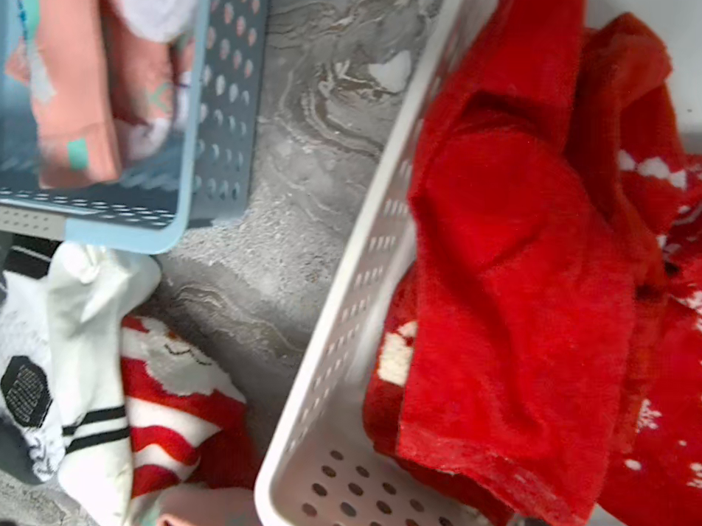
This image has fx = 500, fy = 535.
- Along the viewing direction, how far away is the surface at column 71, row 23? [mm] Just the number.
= 227
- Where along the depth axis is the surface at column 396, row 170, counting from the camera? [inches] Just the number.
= 7.3
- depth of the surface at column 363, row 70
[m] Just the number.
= 0.263
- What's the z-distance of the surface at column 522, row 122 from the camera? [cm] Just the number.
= 17.7
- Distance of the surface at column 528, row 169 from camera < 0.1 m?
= No.
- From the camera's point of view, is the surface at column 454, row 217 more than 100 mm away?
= Yes.
